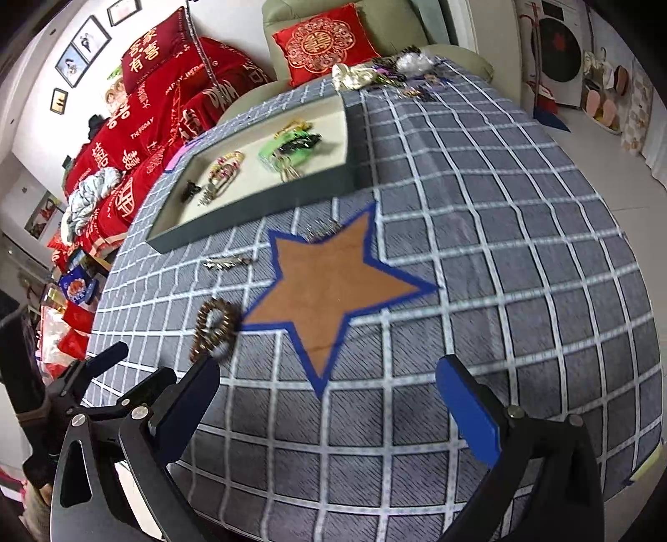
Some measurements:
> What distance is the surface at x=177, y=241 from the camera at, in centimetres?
28.8 centimetres, roughly.
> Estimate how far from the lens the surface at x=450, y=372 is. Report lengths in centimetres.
That's 9.4 centimetres.
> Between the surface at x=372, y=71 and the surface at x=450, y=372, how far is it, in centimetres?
Approximately 46.0 centimetres.
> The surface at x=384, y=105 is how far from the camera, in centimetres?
Looks like 29.4 centimetres.
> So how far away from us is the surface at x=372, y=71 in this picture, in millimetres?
The depth is 320 millimetres.
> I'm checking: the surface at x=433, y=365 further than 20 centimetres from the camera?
no
